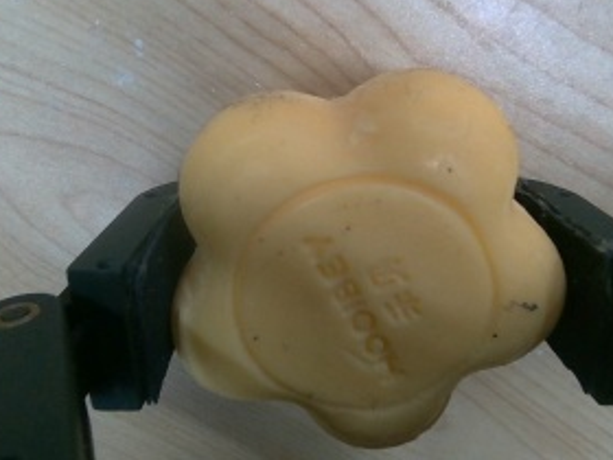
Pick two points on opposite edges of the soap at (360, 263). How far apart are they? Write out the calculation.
True span ≈ 5.8 cm
Endpoints: (176, 295), (543, 233)
Apparent span = sqrt((543 - 176)^2 + (295 - 233)^2) = 372 px
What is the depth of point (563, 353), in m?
0.081
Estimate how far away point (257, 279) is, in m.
0.065
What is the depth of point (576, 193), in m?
0.096
